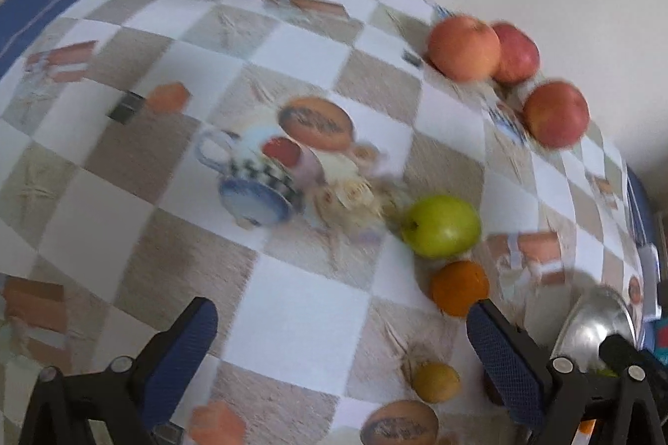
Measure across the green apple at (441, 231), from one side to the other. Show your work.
Actual size ≈ 3.6 cm
Edges: (441, 194), (441, 257)
Apparent size = 257 - 194 = 63 px
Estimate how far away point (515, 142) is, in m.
0.26
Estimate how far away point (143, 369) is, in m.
0.06
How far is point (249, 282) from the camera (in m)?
0.15
